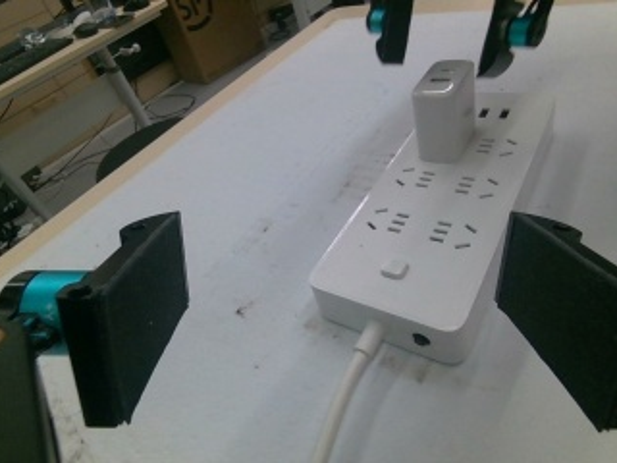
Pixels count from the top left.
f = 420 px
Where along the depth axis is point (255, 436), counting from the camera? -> About 8.2 inches.
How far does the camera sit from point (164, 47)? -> Depth: 99.9 inches.
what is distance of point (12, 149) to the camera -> About 61.6 inches.
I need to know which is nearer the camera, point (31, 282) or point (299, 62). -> Looks like point (31, 282).
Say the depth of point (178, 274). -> Approximately 3.8 inches.
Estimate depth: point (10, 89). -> Around 45.5 inches.
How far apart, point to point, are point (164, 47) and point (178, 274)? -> Around 111.1 inches, point to point.
